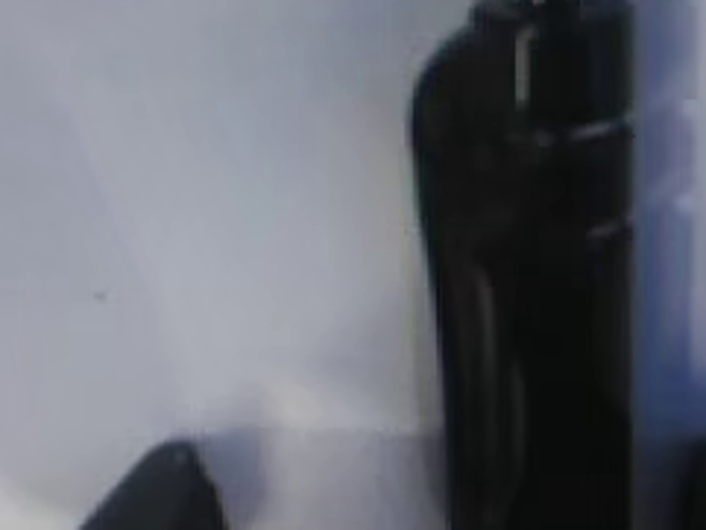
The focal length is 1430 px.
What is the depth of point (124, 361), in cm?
11.8
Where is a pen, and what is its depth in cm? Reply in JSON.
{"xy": [525, 95], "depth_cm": 9.8}
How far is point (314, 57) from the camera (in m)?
0.108
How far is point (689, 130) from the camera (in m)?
0.109
